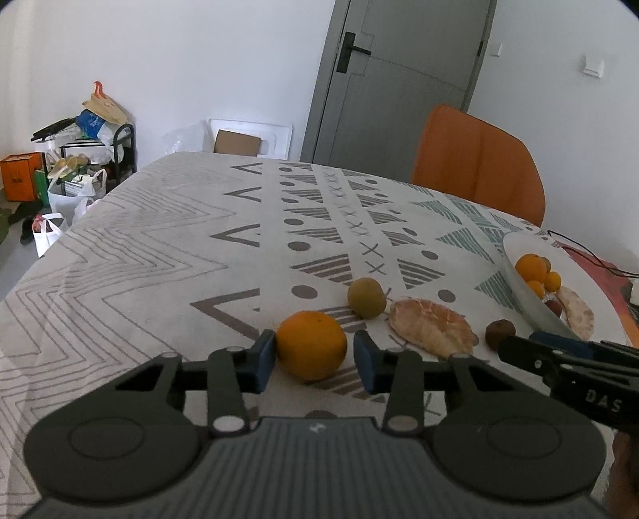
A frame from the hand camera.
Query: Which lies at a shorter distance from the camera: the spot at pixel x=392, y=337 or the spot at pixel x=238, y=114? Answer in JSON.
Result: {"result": "spot at pixel x=392, y=337"}
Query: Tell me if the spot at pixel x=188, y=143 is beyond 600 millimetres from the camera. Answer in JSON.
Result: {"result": true}
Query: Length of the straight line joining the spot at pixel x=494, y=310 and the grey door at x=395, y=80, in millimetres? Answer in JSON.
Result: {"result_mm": 1517}
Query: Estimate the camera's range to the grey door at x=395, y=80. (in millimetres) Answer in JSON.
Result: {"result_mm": 1314}
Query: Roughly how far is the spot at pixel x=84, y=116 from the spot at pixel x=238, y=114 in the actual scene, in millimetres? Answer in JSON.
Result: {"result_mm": 894}
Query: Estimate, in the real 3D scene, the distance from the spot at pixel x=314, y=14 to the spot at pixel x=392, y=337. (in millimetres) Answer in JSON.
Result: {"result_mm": 1585}
